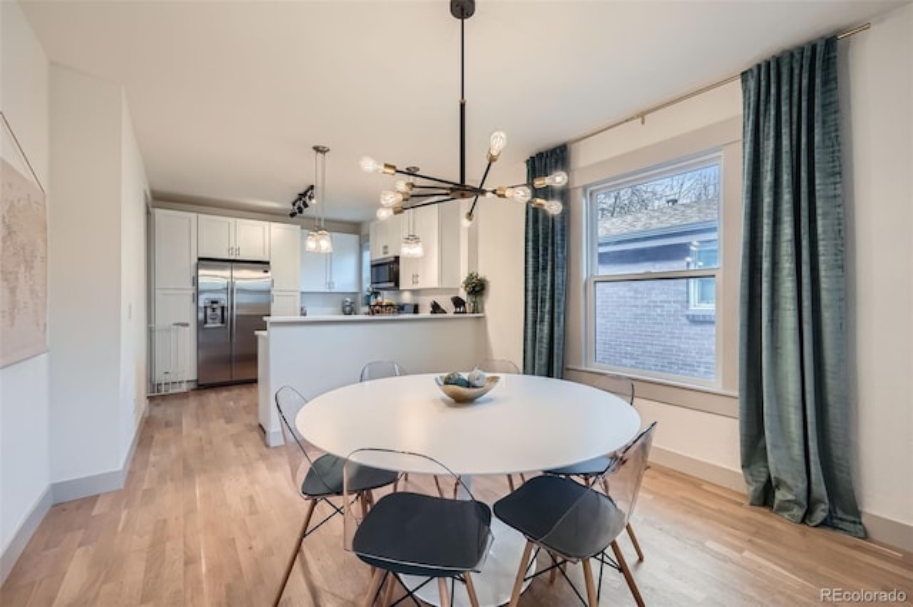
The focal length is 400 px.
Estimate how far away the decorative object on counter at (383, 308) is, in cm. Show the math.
Endpoints: (368, 307), (398, 307)
Actual size ≈ 35.6 cm
Size in the image = 398 - 368 = 30 px
Depth = focal length * actual size / size in the image = 400 * 35.6 / 30 = 474.7 cm
